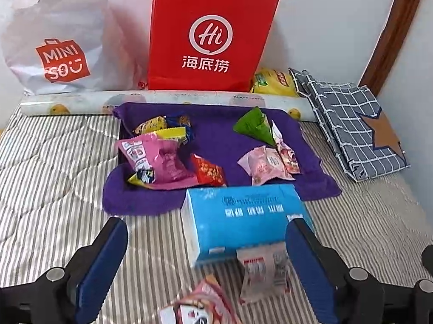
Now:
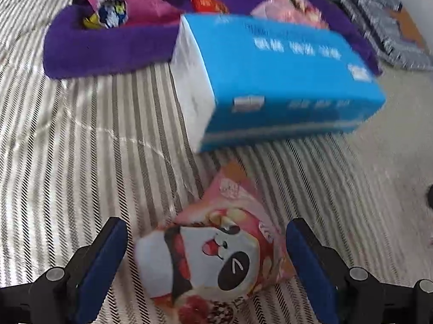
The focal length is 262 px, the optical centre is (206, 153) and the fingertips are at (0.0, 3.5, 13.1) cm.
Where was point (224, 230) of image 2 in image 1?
[198, 307]
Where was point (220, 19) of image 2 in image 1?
[208, 193]
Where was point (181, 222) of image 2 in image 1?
[181, 302]
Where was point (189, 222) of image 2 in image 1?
[184, 303]
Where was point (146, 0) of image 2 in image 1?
[166, 170]
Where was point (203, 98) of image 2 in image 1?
[195, 244]
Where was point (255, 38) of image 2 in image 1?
[226, 209]
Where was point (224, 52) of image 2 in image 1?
[207, 221]
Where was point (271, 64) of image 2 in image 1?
[233, 224]
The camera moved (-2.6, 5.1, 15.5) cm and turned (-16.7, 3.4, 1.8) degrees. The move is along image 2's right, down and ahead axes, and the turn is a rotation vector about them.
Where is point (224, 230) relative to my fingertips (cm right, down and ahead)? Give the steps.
In image 1: (198, 307)
Lens distortion: large, but it mostly cancels out here
Without the rotation = (198, 307) rotated by (16.7, -3.4, -1.8) degrees = (187, 218)
Disparity in x = 187 - 224 = -37 px
Pixels from centre = 187 - 206 = -19 px
Depth = (focal length · move right - pixels from centre · move ahead) / disparity = (262 · (-2.6) - (-19) · 15.5) / (-37) = (-681.2 - (-294.5)) / (-37) = -386.7 / (-37) = 10.5 cm
Right of the camera = (x - centre x) · depth / focal length = (224 - 206) · 10.5 / 262 = 0.7 cm
Down from the camera = (y - centre y) · depth / focal length = (230 - 153) · 10.5 / 262 = 3.1 cm
Offset = (right, down, depth) - fingertips = (0.7, 3.1, 10.5) - (0.0, 3.5, 13.1) = (0.7, -0.4, -2.6) cm
Between the fingers? yes
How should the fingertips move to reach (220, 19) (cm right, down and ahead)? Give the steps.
In image 1: (208, 193)
Lens distortion: too large to triangulate
Estimated depth ≈ 16.5 cm
Right of the camera ≈ 1.0 cm
Down from the camera ≈ -9.3 cm
Offset = (right, down, depth) - fingertips = (1.0, -9.3, 16.5) - (0.0, 3.5, 13.1) = (1.0, -12.8, 3.4) cm
Between the fingers? no
